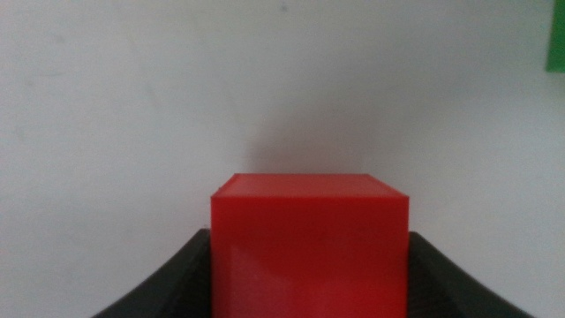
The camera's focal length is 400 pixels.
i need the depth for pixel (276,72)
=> approx. 15.0 cm
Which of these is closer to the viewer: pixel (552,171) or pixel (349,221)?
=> pixel (349,221)
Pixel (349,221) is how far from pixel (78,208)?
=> approx. 10.2 cm
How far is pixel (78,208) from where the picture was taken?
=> approx. 14.9 cm
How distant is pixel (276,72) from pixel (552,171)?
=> approx. 11.5 cm
